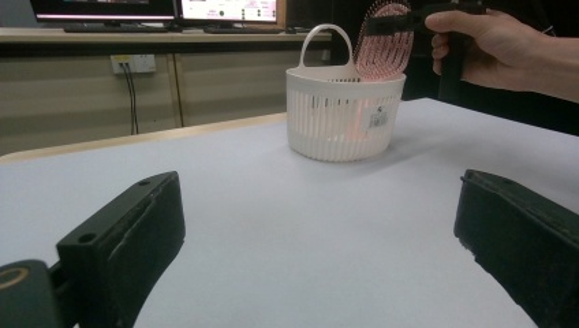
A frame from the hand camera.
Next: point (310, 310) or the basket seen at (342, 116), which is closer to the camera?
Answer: Point (310, 310) is nearer.
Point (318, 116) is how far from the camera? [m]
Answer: It's roughly 0.346 m from the lens.
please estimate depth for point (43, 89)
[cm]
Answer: Maybe 114.4 cm.
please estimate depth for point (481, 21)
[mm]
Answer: Roughly 308 mm from the viewpoint.
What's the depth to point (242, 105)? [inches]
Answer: 65.0 in from the camera.
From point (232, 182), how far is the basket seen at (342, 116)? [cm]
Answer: Around 14.3 cm.
